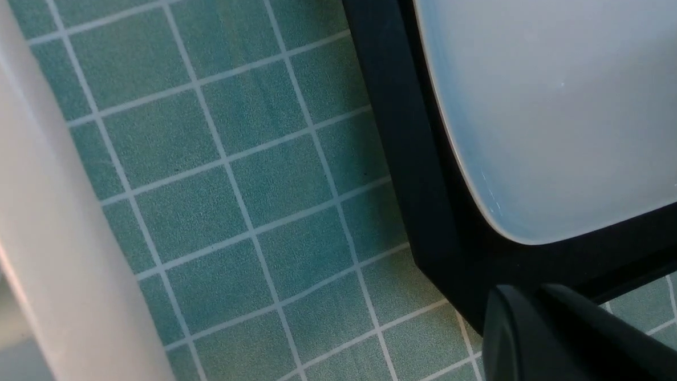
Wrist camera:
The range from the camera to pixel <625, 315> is 12.9 inches.
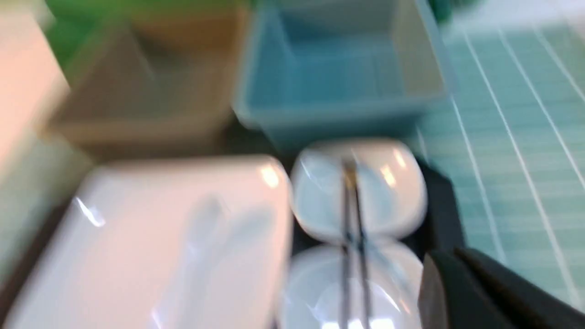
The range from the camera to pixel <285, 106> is 21.3 inches.
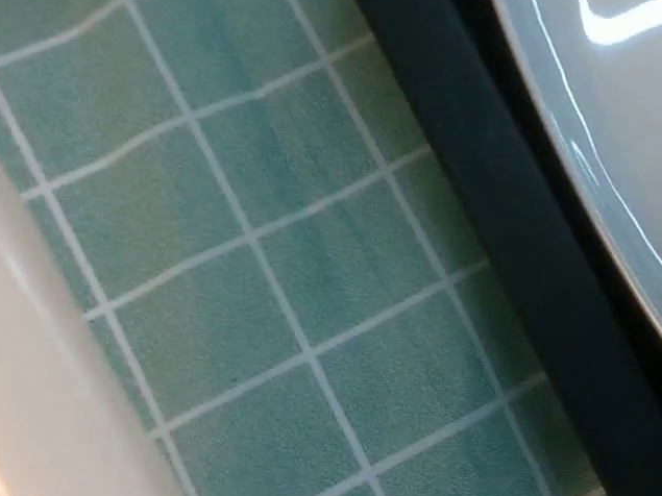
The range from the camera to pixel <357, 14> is 11.8 inches.
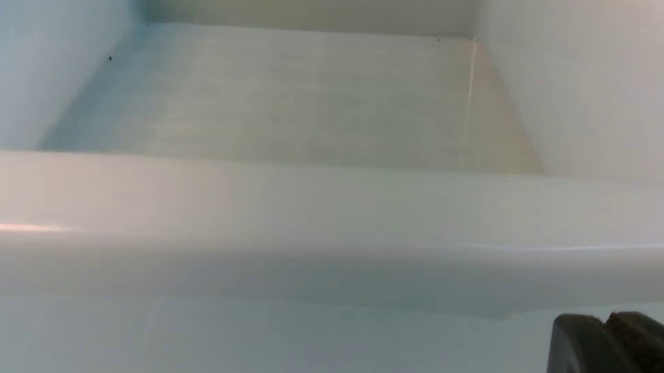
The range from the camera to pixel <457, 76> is 20.5 inches.
